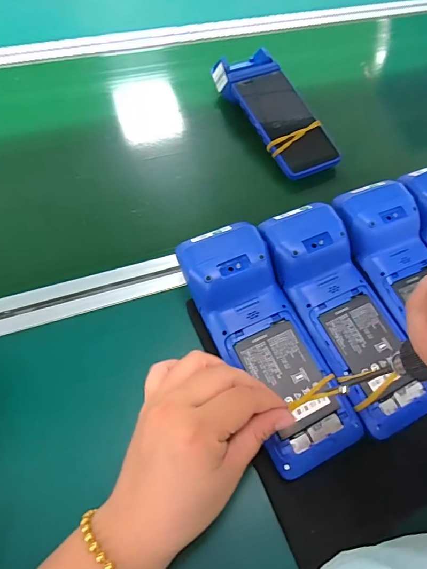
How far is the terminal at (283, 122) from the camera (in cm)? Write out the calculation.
Opposite edges: (221, 58), (314, 174)
Real span: about 20.0 cm
Span in pixels = sqrt((314 - 221)^2 + (174 - 58)^2) = 149 px
Focal length: about 390 px
Distance from the camera = focal length * real span / span in pixels = 390 * 20.0 / 149 = 52.3 cm
